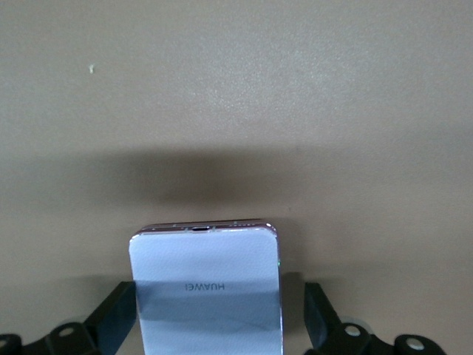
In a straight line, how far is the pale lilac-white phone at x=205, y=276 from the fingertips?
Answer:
About 1.1 inches.
